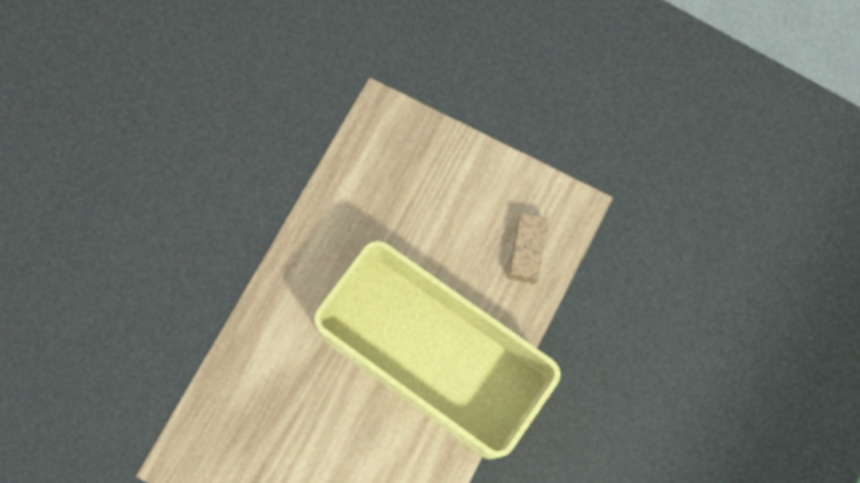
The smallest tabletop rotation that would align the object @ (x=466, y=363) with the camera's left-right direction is 35°.
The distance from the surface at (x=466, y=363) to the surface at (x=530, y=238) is 0.111 m.
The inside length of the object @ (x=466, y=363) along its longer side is 0.166 m.
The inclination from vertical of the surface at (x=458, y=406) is 90°.
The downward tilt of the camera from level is 75°.
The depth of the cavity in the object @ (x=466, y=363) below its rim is 0.053 m.
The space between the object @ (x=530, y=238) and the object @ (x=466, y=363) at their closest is 0.045 m.
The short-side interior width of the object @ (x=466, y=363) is 0.075 m.
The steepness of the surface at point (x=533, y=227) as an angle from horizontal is 0°.
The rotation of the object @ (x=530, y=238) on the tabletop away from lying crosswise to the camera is 80°.
